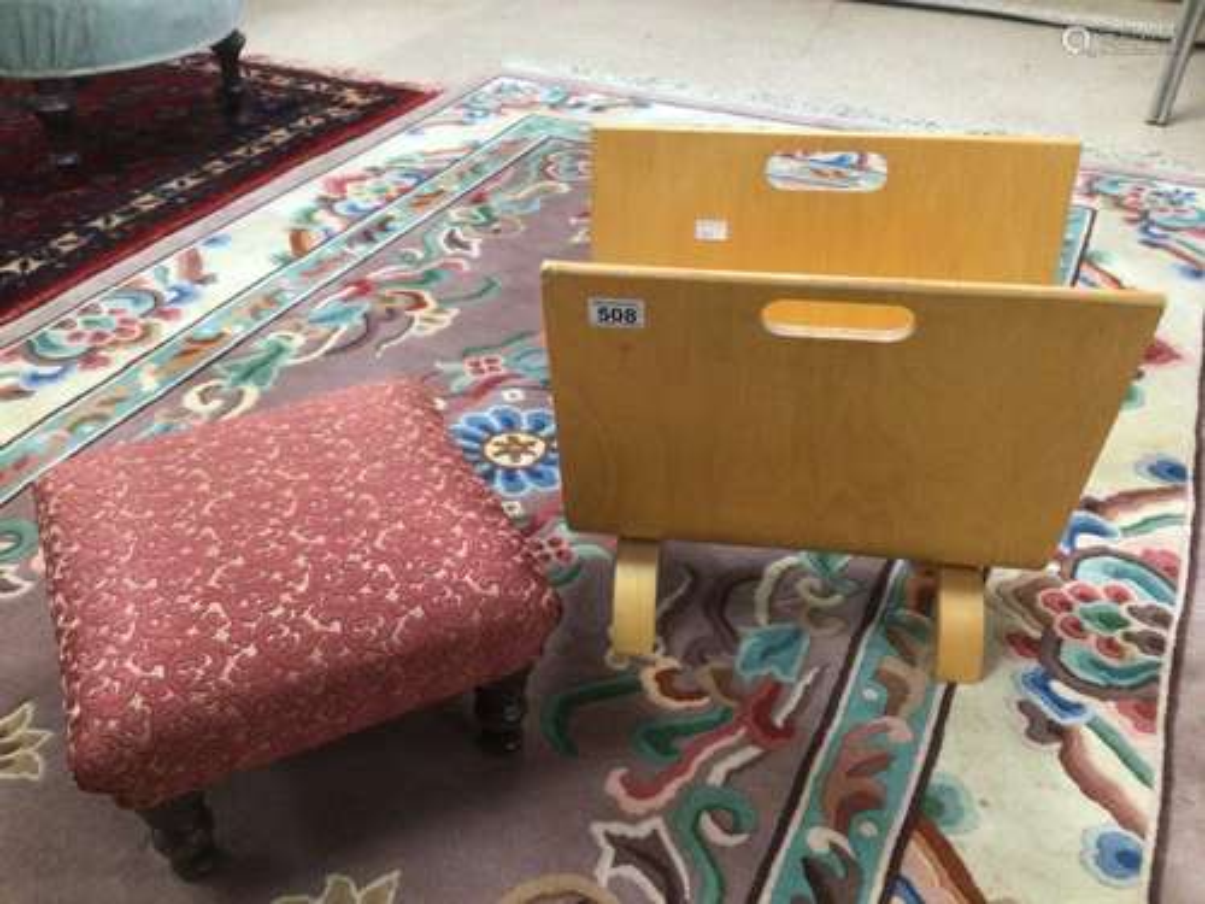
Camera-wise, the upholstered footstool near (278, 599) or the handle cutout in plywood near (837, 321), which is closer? the upholstered footstool
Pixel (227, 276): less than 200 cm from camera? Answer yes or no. yes
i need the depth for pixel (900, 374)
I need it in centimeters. 89.1 cm
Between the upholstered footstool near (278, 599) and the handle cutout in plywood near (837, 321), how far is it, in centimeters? 49.5 cm
